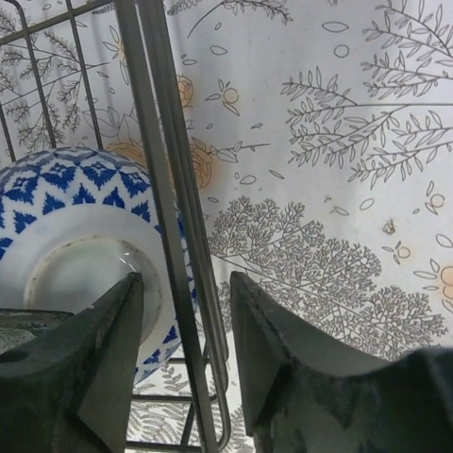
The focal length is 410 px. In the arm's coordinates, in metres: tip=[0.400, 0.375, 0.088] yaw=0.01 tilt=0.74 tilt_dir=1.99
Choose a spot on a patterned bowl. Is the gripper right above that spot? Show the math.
Patterned bowl: pixel (58, 231)
Spot straight below the gripper: (239, 235)
Offset right in the picture ≈ -0.046 m
Offset up in the picture ≈ 0.017 m
Picture right, in the arm's axes = (cos(yaw), sin(yaw)) = (cos(0.01), sin(0.01)) = (1.000, 0.010)
Picture up, in the arm's axes = (-sin(yaw), cos(yaw)) = (-0.010, 1.000)
Move = offset right × picture right + offset up × picture up = -0.046 × (1.000, 0.010) + 0.017 × (-0.010, 1.000) = (-0.046, 0.017) m
Target = tip + move = (0.400, 0.375) + (-0.046, 0.017) = (0.354, 0.392) m
Length of the move = √((-0.046)² + 0.017²) = 0.049 m
Lined up (within 0.02 m)? 0.049 ≥ 0.02, so no
